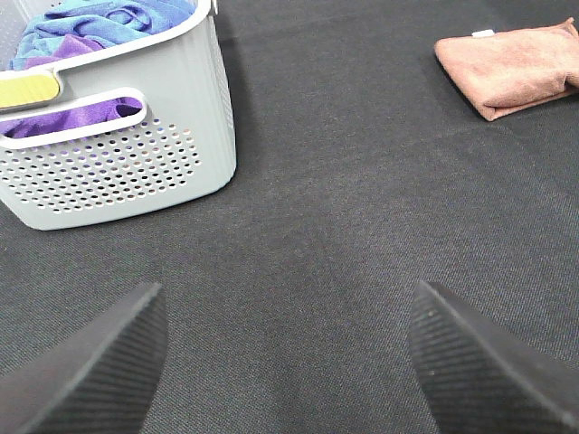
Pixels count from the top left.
What's the depth to the surface at x=346, y=115? (in centimeters) 54.2
What's the distance to the surface at x=96, y=356 from the camera position? (in centimeters) 8.1
What's the depth of the surface at x=198, y=16 in this frame? (in centimeters) 34.4
Find the distance between the surface at x=383, y=151 and the camera. (in centimeters) 49.8
Which one's further back, the surface at x=337, y=240 or the surface at x=357, y=19? surface at x=357, y=19
How far is the surface at x=566, y=347 from where the picture was taken? (in centimeters) 34.6
